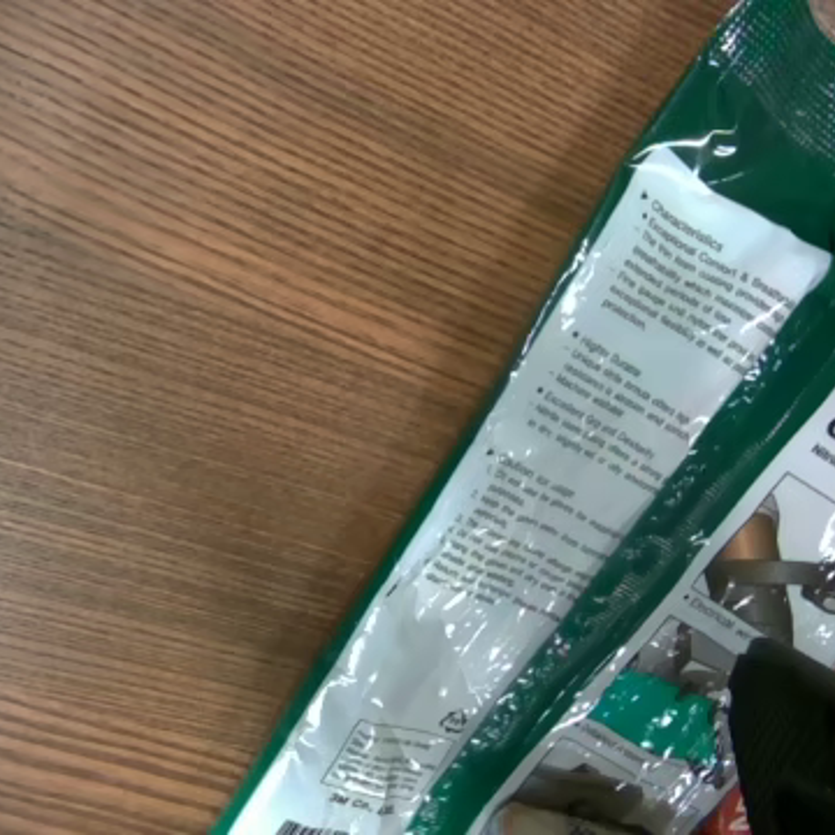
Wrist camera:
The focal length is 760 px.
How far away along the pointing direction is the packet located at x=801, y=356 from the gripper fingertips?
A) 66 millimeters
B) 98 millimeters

B

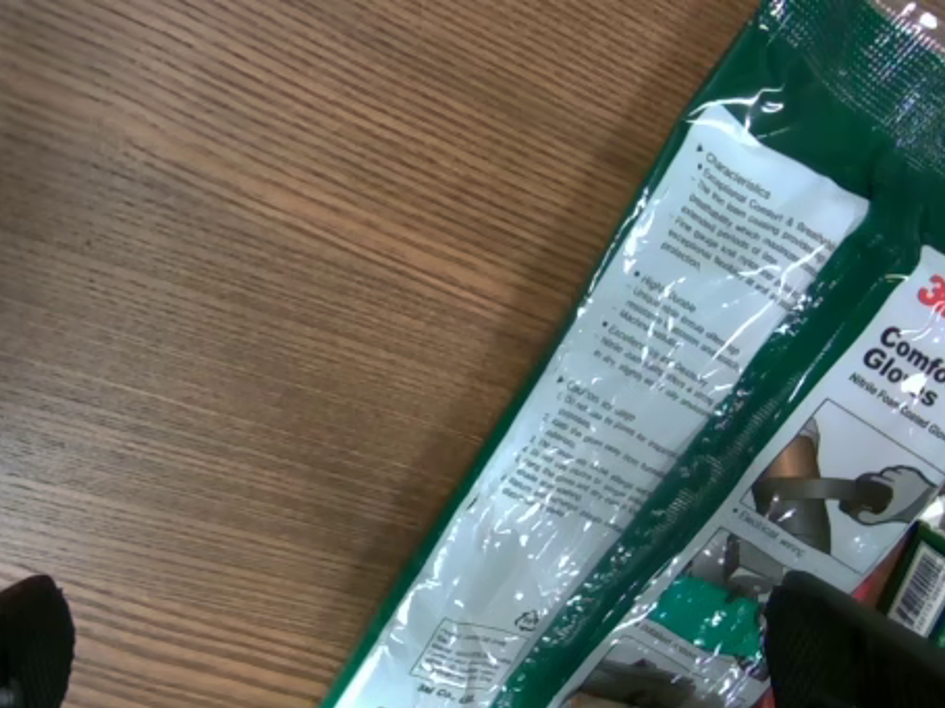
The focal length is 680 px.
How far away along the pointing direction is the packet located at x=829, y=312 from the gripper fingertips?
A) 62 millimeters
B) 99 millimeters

B

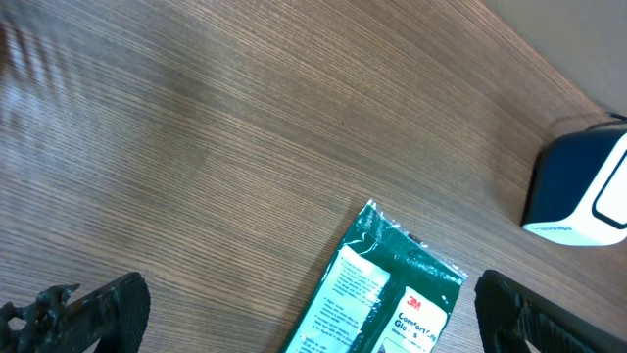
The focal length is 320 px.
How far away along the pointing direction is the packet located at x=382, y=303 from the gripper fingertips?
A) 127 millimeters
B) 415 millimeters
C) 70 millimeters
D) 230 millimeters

A

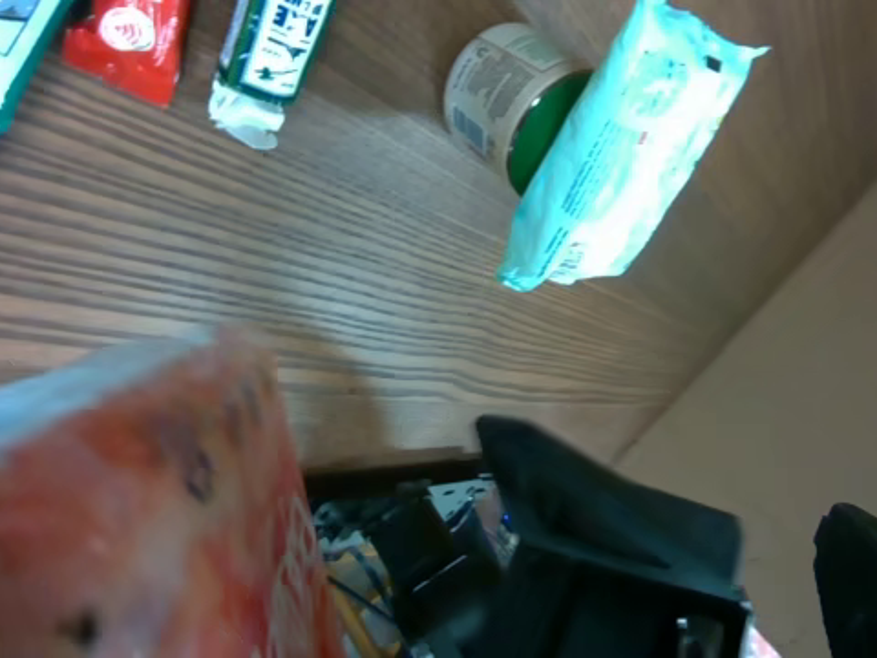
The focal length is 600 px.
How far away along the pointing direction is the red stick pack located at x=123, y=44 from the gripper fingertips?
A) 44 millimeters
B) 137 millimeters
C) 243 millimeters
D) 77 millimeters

B

